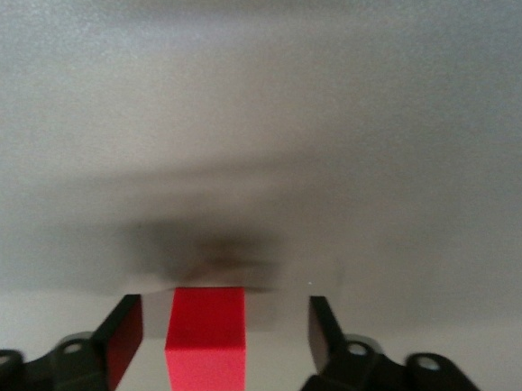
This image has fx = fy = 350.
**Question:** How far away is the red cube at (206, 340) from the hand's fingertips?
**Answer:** 21 millimetres.

